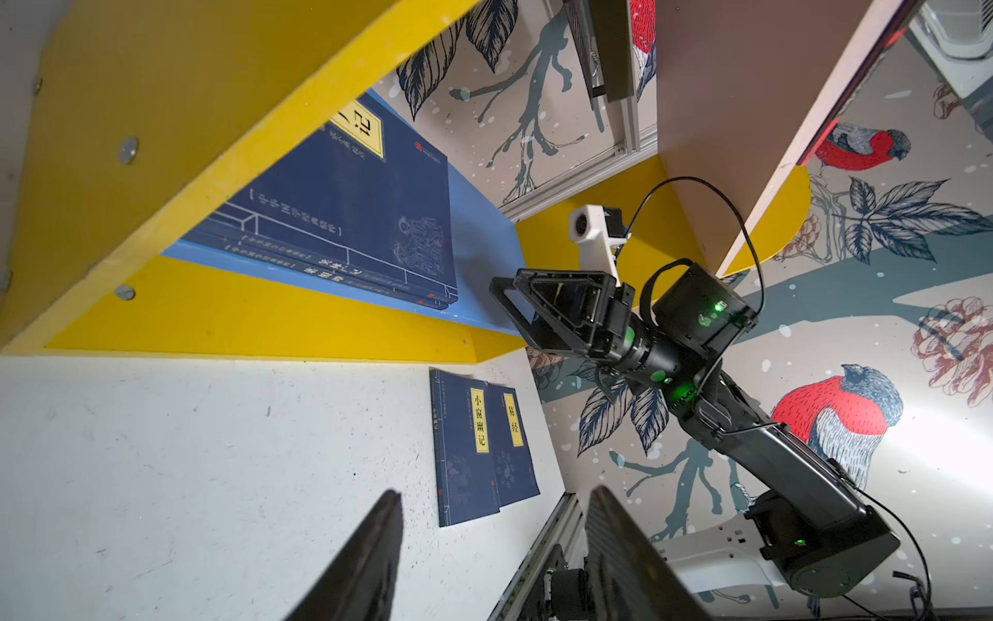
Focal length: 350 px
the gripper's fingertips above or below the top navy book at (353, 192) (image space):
below
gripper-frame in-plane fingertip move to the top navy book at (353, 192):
left by 8.2 cm; up by 4.9 cm
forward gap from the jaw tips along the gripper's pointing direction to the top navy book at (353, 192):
15.4 cm
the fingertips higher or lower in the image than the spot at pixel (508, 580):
higher
